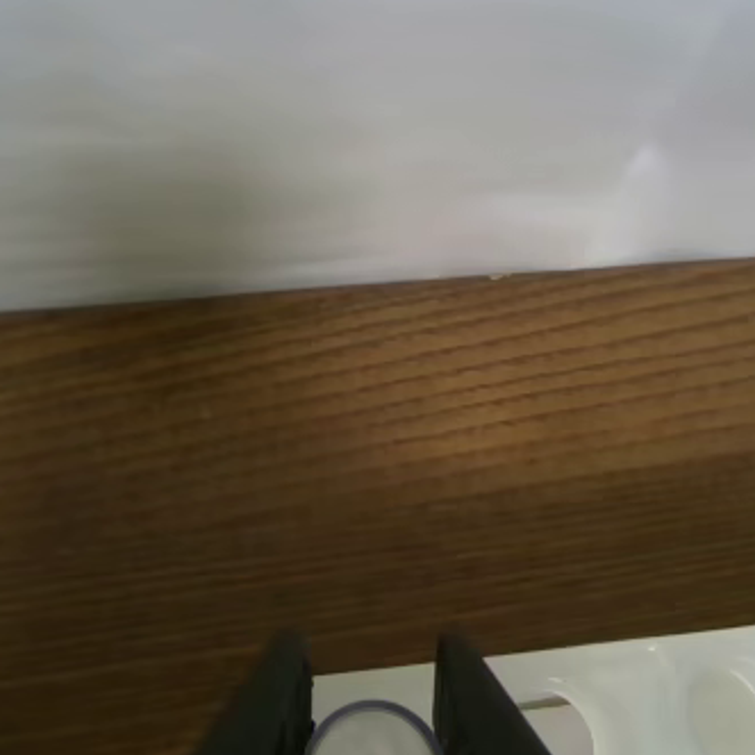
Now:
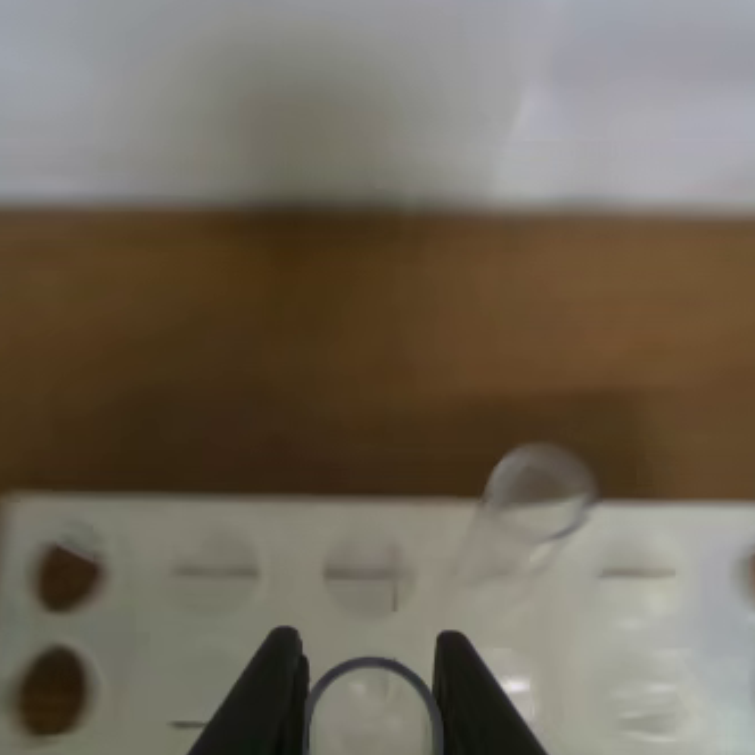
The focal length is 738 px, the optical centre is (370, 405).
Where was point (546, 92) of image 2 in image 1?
[662, 133]
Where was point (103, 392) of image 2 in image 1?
[191, 507]
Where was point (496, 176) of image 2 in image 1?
[592, 228]
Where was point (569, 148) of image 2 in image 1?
[673, 193]
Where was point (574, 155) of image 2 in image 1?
[677, 200]
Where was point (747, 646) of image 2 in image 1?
out of view
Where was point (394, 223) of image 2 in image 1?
[481, 289]
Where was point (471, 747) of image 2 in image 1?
on the gripper
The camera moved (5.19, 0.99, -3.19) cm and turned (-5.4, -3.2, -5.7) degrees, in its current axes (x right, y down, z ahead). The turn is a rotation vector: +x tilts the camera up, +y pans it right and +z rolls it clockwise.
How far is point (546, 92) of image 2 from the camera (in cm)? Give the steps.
In image 1: (662, 133)
Lens distortion: small
With the camera's turn undone = (662, 133) rotated by (5.4, 3.2, 5.7) degrees = (755, 78)
Disparity in x = 755 − 546 = 209 px
Pixels from centre = 755 − 370 = 385 px
Depth = (focal length × move right − pixels from centre × move ahead) ÷ disparity = (738 × 5.19 − 385 × (-3.19)) ÷ 209 = (3830.22 − (-1228.15)) ÷ 209 = 5058.37 ÷ 209 = 24.2 cm
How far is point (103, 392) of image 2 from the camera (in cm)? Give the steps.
In image 1: (191, 507)
Lens distortion: small
With the camera's turn undone = (191, 507) rotated by (5.4, 3.2, 5.7) degrees = (230, 420)
Disparity in x = 230 − 103 = 127 px
Pixels from centre = 230 − 370 = -140 px
Depth = (focal length × move right − pixels from centre × move ahead) ÷ disparity = (738 × 5.19 − (-140) × (-3.19)) ÷ 127 = (3830.22 − 446.6) ÷ 127 = 3383.62 ÷ 127 = 26.6 cm
